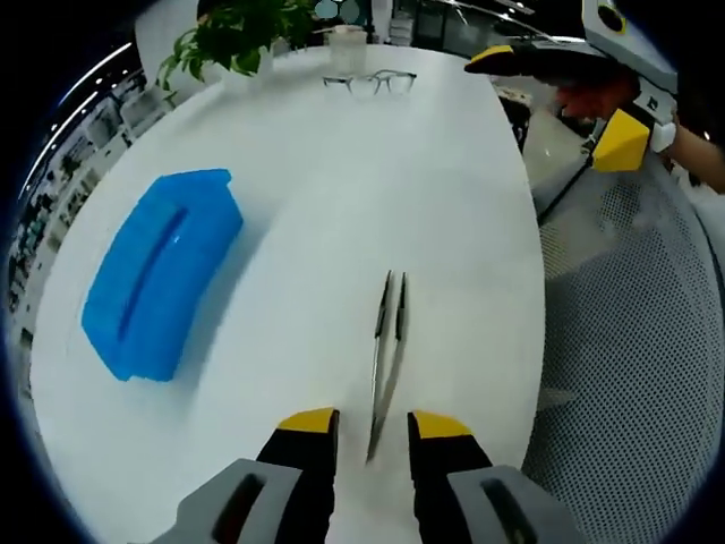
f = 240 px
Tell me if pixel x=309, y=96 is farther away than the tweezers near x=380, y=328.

Yes.

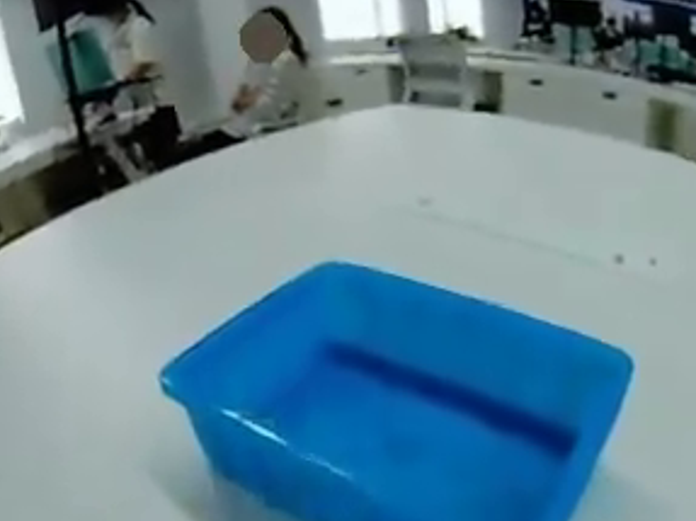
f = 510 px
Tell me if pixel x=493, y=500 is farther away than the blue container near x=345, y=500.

Yes.

